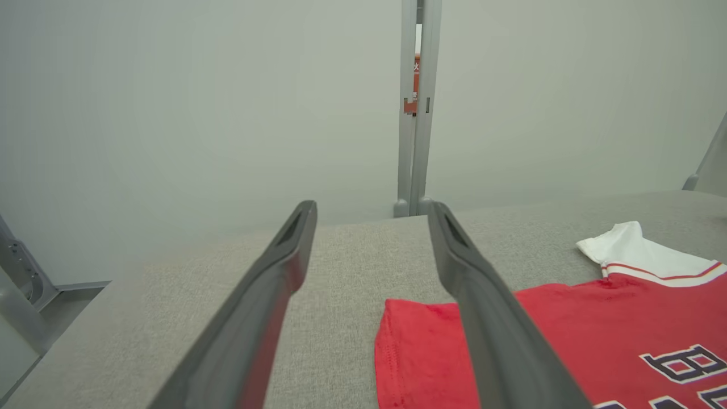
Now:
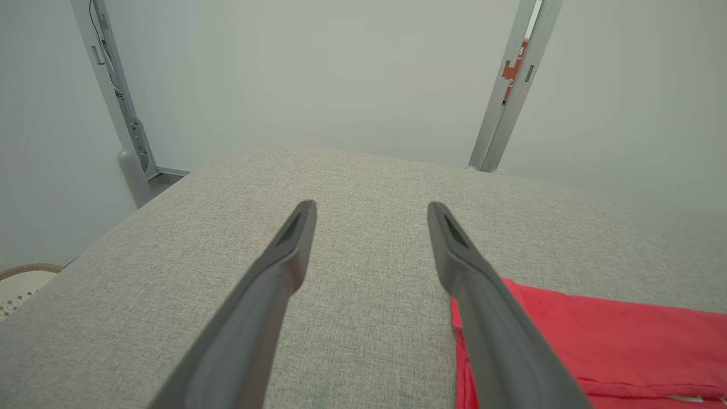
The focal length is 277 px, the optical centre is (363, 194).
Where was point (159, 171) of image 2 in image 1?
[59, 291]
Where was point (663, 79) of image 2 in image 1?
[543, 85]
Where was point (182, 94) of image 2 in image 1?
[63, 201]
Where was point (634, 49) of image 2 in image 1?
[511, 65]
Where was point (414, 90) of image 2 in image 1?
[324, 142]
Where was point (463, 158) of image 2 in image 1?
[389, 195]
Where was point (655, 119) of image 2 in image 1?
[546, 120]
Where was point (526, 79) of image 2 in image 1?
[426, 111]
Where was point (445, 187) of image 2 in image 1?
[370, 263]
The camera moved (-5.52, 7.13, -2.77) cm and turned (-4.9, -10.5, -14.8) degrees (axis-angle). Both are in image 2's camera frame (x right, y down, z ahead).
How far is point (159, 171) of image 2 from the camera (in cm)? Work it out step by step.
In image 1: (59, 291)
Lens distortion: too large to triangulate
Estimated depth ≈ 91.1 cm
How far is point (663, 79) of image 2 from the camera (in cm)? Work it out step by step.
In image 1: (543, 85)
Lens distortion: too large to triangulate
Estimated depth ≈ 56.5 cm
